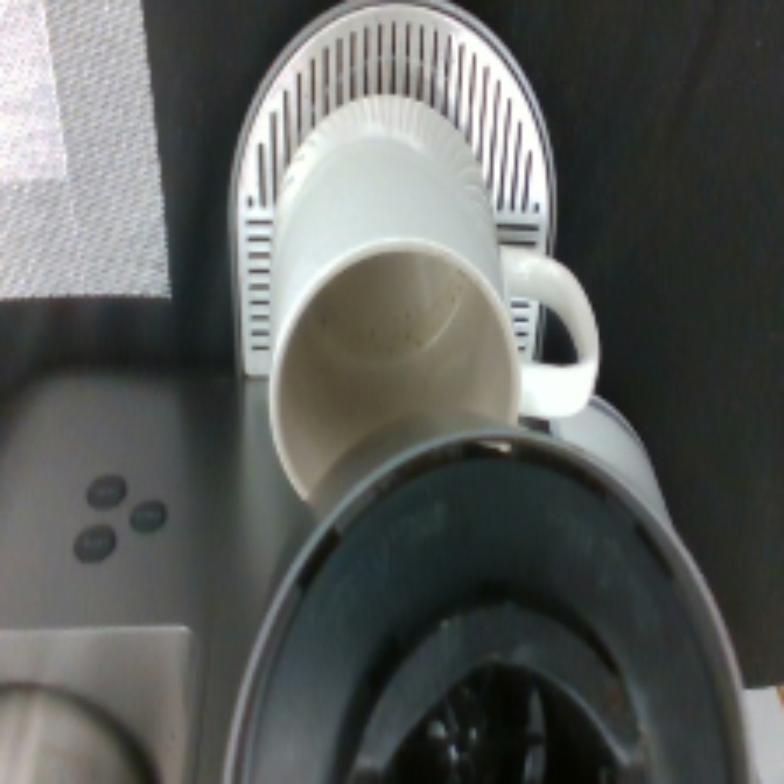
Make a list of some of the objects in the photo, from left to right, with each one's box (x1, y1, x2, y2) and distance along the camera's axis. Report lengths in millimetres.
- black coffee machine: [0, 0, 749, 784]; 168 mm
- metal drip tray: [231, 4, 556, 378]; 364 mm
- white mug: [270, 94, 598, 500]; 401 mm

